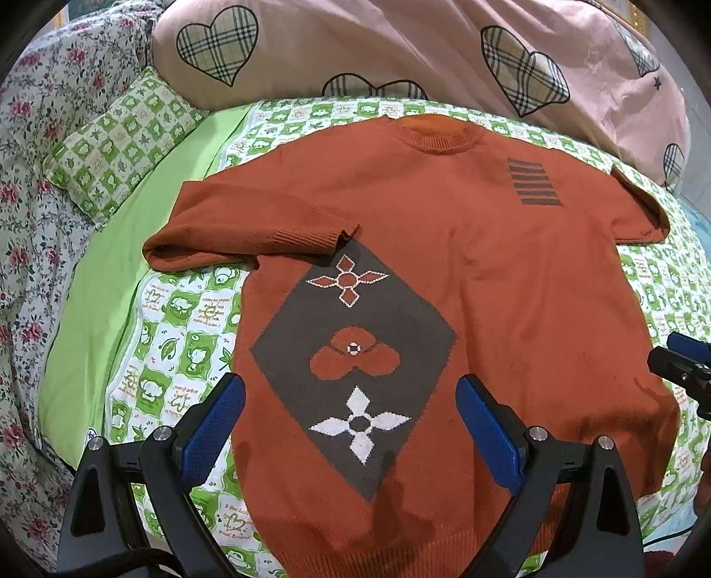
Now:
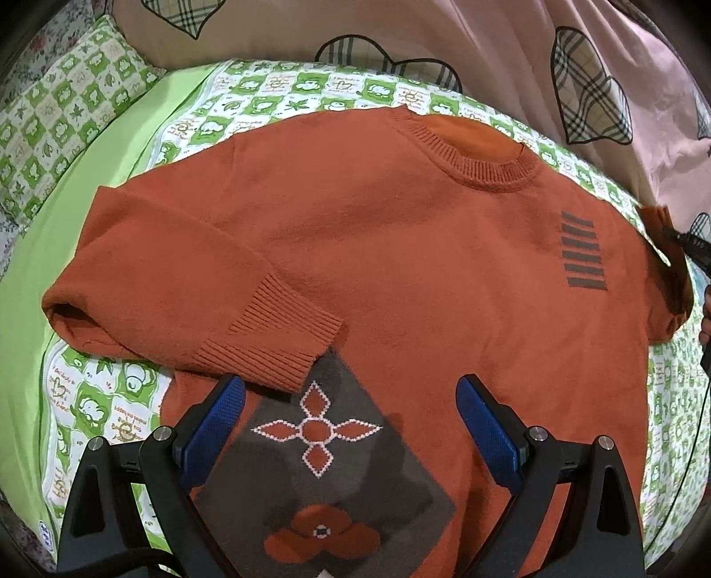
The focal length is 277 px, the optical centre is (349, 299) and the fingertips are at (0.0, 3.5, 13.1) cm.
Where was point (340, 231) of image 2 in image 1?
[352, 185]
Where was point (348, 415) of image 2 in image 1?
[367, 269]
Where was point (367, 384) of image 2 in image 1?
[377, 253]
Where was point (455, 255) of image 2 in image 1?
[426, 190]
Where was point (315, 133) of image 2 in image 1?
[330, 139]
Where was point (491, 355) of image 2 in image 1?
[461, 244]
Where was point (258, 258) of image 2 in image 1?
[306, 200]
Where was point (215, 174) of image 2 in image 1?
[272, 167]
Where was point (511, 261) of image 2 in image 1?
[468, 190]
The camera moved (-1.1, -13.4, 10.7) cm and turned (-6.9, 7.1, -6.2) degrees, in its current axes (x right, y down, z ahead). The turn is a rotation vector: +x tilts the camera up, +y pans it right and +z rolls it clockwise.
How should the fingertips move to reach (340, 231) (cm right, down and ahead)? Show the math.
Same point in image 1: (352, 185)
Lens distortion: too large to triangulate
Depth ≈ 20.3 cm
Right of the camera = (x - centre x) × depth / focal length = (340 - 349) × 20.3 / 277 = -0.7 cm
Down from the camera = (y - centre y) × depth / focal length = (231 - 299) × 20.3 / 277 = -5.0 cm
Offset = (right, down, depth) - fingertips = (-0.7, -5.0, 20.3) - (0.0, 3.5, 13.1) = (-0.7, -8.5, 7.2) cm
Between the fingers? no
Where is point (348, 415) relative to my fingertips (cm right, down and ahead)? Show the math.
Same point in image 1: (367, 269)
Lens distortion: small
Corrected for the turn = (367, 269) rotated by (6.9, -7.1, 6.2) degrees = (338, 235)
Shift in y = 235 - 415 = -180 px
Pixels from centre = 235 - 299 = -64 px
Depth = (focal length × move down - pixels from centre × move ahead) / shift = (277 × (-13.4) - (-64) × 10.7) / (-180) = (-3711.8 - (-684.8)) / (-180) = -3027 / (-180) = 16.8 cm
Right of the camera ≈ -0.1 cm
Down from the camera ≈ 7.5 cm
Offset = (right, down, depth) - fingertips = (-0.1, 7.5, 16.8) - (0.0, 3.5, 13.1) = (-0.1, 4.0, 3.7) cm
Between the fingers? no
